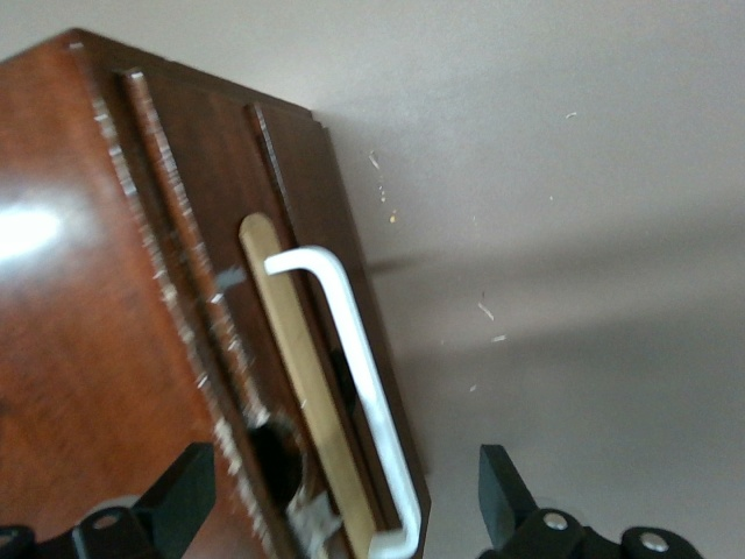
What left-right and up-down translation of the end effector aligns it with the white handle located at (x=387, y=540), leaving depth alone in centimetres? Roughly is fine.
Answer:
2 centimeters to the right and 7 centimeters down, roughly.
How far into the scene is the white handle located at (x=387, y=540), counting from the camera in centimetres? Roughly is fine.
Answer:
Roughly 22 centimeters from the viewpoint.
